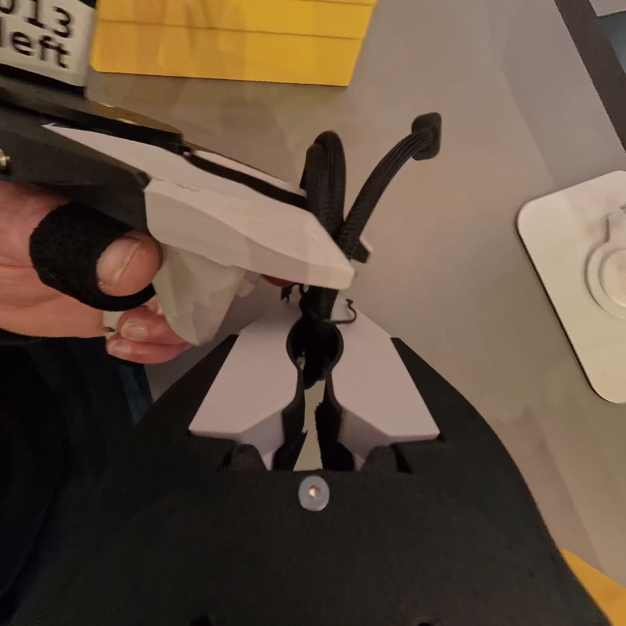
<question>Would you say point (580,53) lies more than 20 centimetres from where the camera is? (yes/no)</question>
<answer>yes</answer>
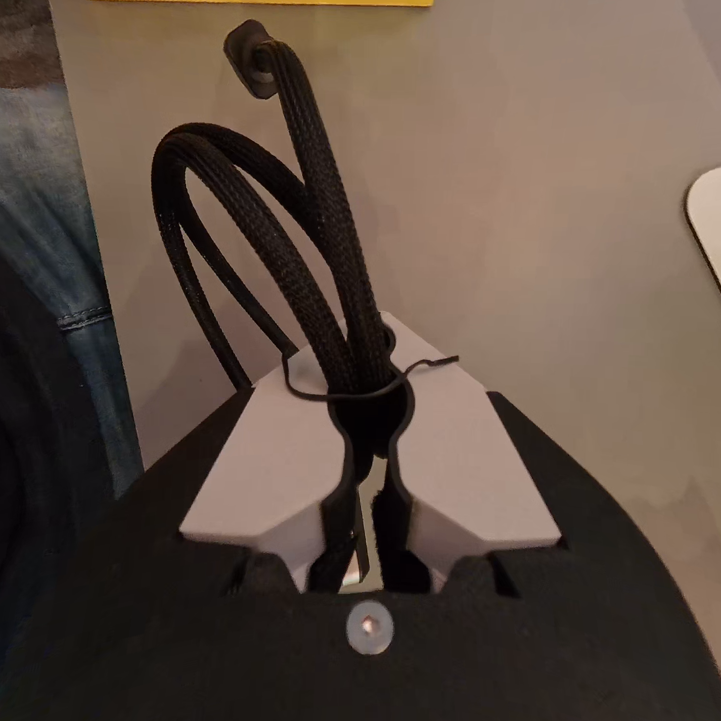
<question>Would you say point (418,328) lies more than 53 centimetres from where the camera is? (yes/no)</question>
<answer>no</answer>
